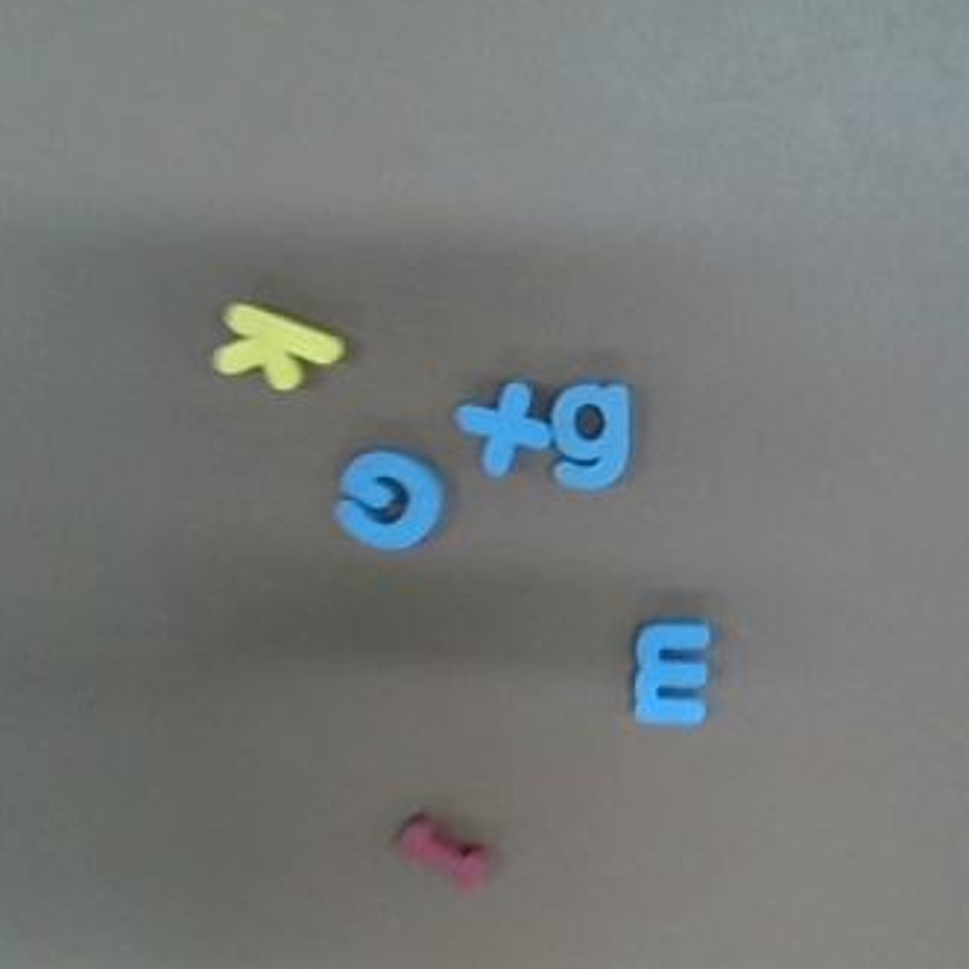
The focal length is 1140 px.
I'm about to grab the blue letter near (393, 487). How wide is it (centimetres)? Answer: 3.1 centimetres
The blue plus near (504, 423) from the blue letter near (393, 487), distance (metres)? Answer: Somewhere around 0.043 metres.
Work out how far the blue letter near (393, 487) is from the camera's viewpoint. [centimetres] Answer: Looks like 36.2 centimetres.
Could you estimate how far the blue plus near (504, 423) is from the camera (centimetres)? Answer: The camera is 34.9 centimetres from the blue plus near (504, 423).
